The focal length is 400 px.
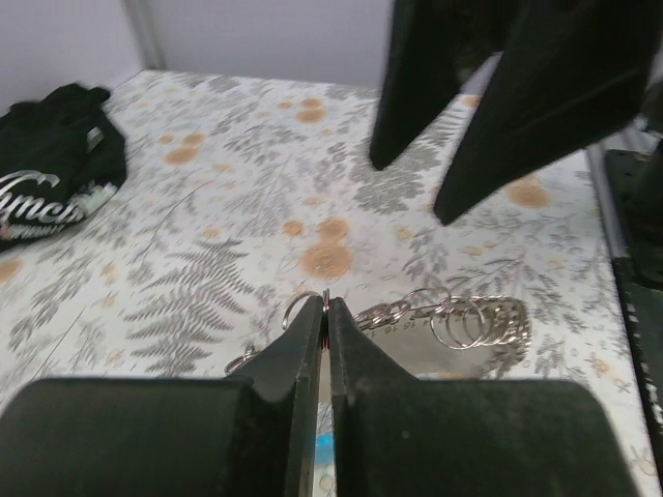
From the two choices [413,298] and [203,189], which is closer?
[413,298]

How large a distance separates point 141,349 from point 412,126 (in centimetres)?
25.2

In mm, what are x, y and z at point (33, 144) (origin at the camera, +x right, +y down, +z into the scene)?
(-316, -115, 419)

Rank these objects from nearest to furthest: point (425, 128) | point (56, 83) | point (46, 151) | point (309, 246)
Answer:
point (425, 128)
point (309, 246)
point (46, 151)
point (56, 83)

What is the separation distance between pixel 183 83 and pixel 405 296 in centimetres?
55.7

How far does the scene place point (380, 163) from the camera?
182 millimetres

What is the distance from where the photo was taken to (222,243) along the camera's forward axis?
1.245 ft

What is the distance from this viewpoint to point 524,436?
0.031m

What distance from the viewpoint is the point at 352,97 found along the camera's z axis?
58.8 cm

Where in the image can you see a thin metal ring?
[326,298]

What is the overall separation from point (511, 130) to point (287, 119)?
0.460 meters

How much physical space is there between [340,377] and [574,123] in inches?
4.96

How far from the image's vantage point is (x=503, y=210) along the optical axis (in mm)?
392

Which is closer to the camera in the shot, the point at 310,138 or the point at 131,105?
the point at 310,138

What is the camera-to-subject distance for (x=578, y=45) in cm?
11.7

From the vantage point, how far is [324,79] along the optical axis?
26.38 inches

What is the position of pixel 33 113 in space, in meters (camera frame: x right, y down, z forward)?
(-0.382, -0.179, 0.506)

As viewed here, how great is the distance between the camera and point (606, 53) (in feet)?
0.400
